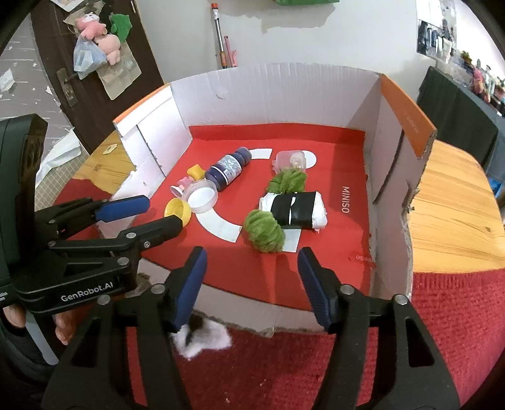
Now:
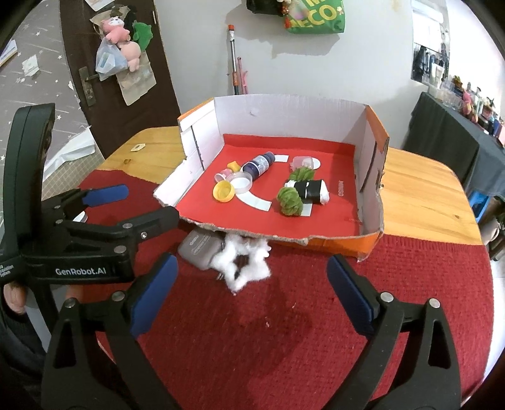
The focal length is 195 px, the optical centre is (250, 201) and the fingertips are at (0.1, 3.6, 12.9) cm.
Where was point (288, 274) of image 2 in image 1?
[258, 342]
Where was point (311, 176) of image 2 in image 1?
[301, 184]
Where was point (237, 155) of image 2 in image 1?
[207, 152]
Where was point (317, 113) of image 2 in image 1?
[308, 86]
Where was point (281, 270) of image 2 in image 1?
[248, 337]
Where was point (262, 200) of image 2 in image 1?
[228, 223]
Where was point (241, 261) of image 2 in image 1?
[195, 322]
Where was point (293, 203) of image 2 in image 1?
[267, 239]
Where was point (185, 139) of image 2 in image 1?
[130, 144]
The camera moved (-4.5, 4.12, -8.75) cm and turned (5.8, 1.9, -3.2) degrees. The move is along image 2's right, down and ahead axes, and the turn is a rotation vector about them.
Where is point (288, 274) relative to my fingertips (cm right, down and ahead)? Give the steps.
Same point in image 1: (258, 342)
Lens distortion: too large to triangulate
Depth ~ 19.6 cm
Right of the camera ~ 4.1 cm
Down from the camera ~ 7.8 cm
Offset = (right, down, depth) - fingertips = (4.1, 7.8, 19.6) - (0.1, 3.6, 12.9) = (4.0, 4.2, 6.7) cm
Between the fingers? no
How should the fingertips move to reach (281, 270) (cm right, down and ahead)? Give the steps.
Same point in image 1: (248, 337)
Lens distortion: too large to triangulate
Depth ~ 20.0 cm
Right of the camera ~ 3.3 cm
Down from the camera ~ 7.5 cm
Offset = (right, down, depth) - fingertips = (3.3, 7.5, 20.0) - (0.1, 3.6, 12.9) = (3.2, 3.9, 7.1) cm
Between the fingers? no
